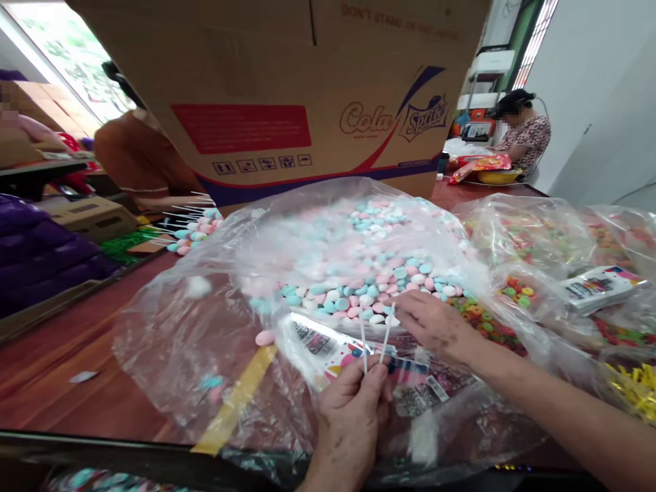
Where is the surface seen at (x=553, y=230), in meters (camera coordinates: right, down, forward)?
(0.464, -0.044, 0.344)

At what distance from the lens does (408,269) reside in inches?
14.57

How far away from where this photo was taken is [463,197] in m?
0.807

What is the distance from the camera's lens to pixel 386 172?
636mm

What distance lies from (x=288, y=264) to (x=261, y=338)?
6.67 inches

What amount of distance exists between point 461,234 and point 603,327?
1.028 ft

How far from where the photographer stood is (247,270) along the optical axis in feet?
1.162

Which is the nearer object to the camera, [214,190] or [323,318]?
[323,318]

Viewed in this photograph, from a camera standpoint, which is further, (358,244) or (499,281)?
(358,244)

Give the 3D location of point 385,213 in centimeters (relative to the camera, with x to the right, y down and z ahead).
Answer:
(14.8, -10.9, 52.5)

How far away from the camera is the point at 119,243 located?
5.941ft

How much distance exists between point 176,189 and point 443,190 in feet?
3.541

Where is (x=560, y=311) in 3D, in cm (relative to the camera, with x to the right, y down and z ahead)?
(32.7, 12.5, 23.3)

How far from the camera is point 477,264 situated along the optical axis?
1.142 ft

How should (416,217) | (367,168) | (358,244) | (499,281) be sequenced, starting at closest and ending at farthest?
(499,281) → (358,244) → (416,217) → (367,168)

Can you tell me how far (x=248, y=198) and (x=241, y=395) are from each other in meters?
0.464

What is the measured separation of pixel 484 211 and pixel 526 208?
11.7 cm

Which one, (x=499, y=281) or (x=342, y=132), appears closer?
(x=499, y=281)

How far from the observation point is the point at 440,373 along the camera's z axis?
0.848 ft

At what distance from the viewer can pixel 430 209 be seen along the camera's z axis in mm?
523

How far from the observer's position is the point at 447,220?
484 mm

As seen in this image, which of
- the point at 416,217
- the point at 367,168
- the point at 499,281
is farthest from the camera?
the point at 367,168

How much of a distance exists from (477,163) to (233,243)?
1.125m
